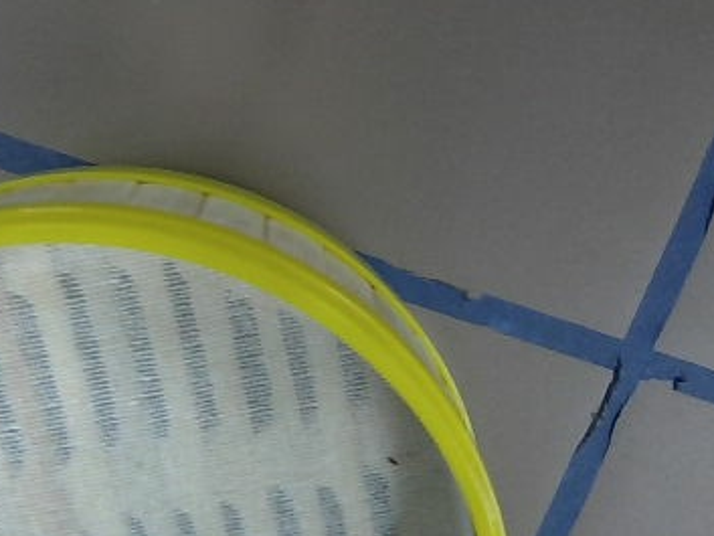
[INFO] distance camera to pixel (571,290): 280 millimetres
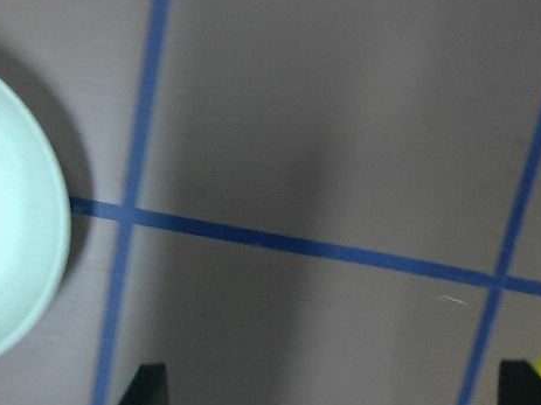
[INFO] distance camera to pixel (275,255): 344 millimetres
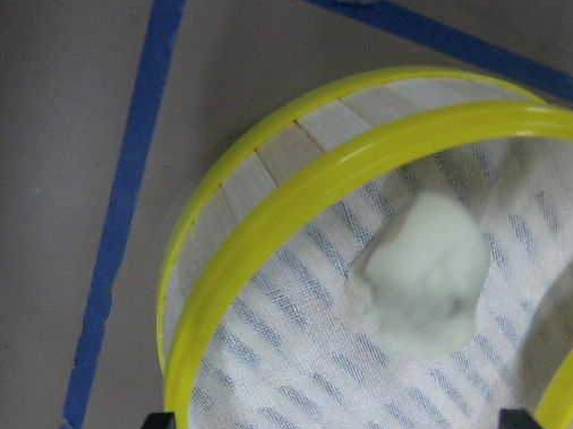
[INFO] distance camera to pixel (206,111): 195 millimetres
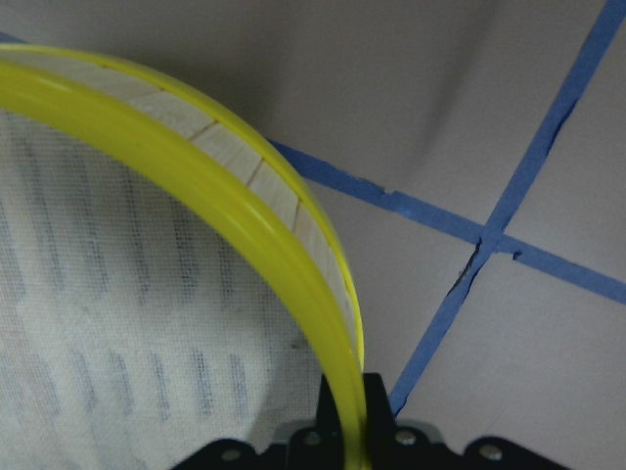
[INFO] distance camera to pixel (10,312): 175 millimetres
